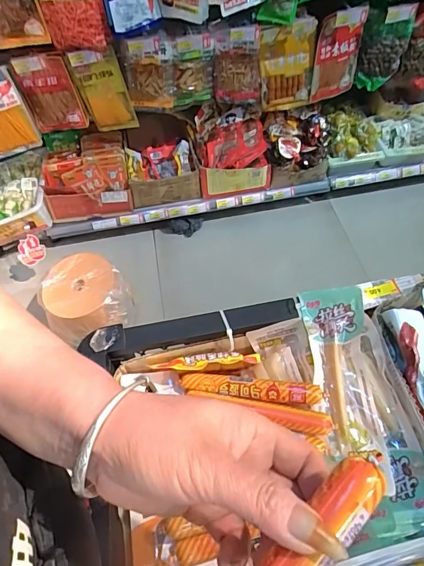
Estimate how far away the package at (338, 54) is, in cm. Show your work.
Edges: (347, 8), (327, 99)
Real size ≈ 31.2 cm
Size in the image = √((347 - 327)² + (99 - 8)²) = 93 px
Focal length ≈ 400 px
Depth = focal length · real size / size in the image = 400 · 31.2 / 93 = 134.2 cm
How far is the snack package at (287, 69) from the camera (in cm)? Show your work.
Edges: (297, 18), (292, 107)
Real size ≈ 30.3 cm
Size in the image = √((297 - 292)² + (107 - 18)²) = 89 px
Depth = focal length · real size / size in the image = 400 · 30.3 / 89 = 136.2 cm
